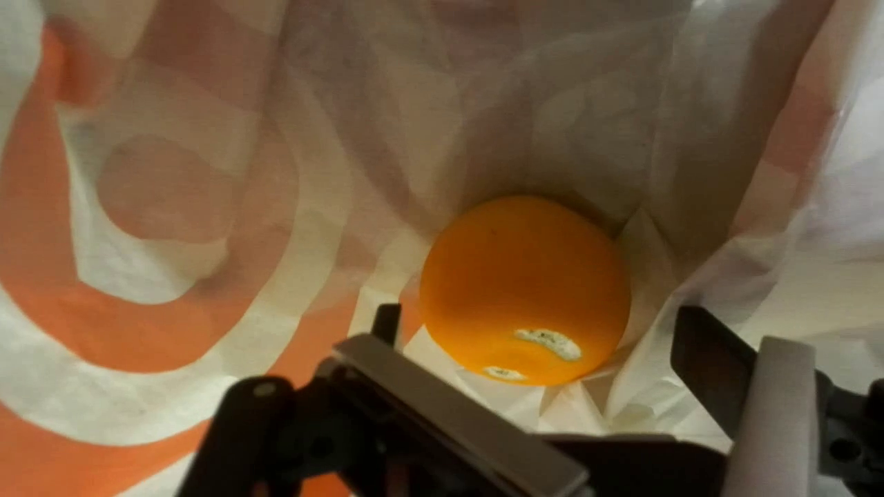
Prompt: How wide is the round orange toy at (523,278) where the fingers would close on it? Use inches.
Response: Approx. 2.4 inches.

